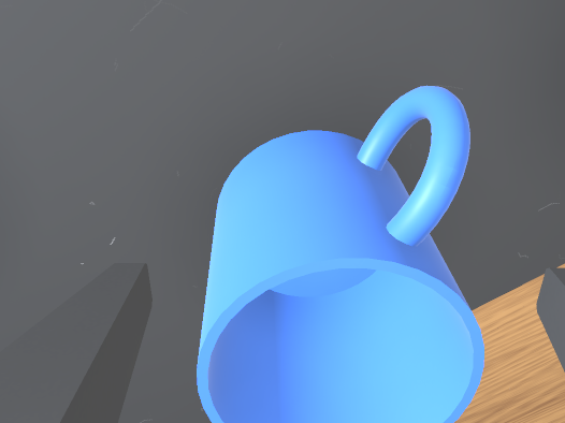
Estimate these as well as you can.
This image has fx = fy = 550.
Of the spot at (410, 246) and the spot at (550, 50), the one in front from the camera's view is the spot at (410, 246).
Between the spot at (539, 416) and the spot at (151, 268), the object deeper in the scene is the spot at (539, 416).
The depth of the mug @ (339, 324) is 23 cm.
The distance separating the spot at (410, 246) and the mug @ (339, 324) is roughly 9 cm.
The distance from the camera to the spot at (155, 180) comes out to 22 cm.
The camera sees the spot at (387, 105) at a depth of 21 cm.
